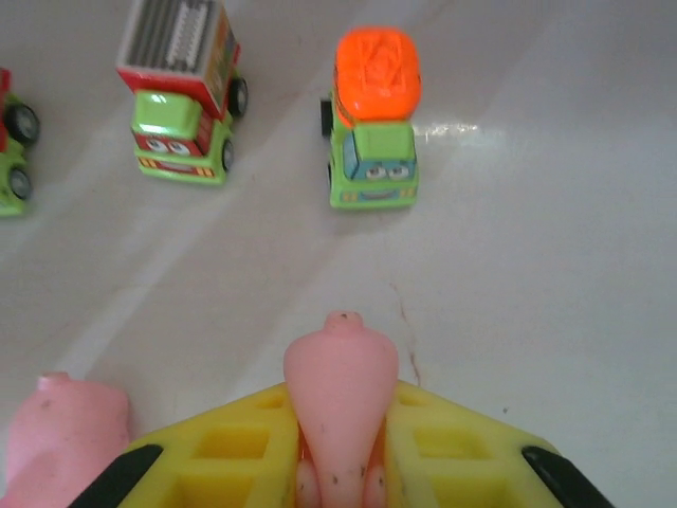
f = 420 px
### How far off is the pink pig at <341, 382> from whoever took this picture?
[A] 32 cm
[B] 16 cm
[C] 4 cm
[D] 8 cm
D

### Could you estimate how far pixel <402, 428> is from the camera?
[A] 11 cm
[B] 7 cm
B

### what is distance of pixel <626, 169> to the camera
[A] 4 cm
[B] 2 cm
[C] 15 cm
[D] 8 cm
C

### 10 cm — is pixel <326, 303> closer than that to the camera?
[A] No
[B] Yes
A

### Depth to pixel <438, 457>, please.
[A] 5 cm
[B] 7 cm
B

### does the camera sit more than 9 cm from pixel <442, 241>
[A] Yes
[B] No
A

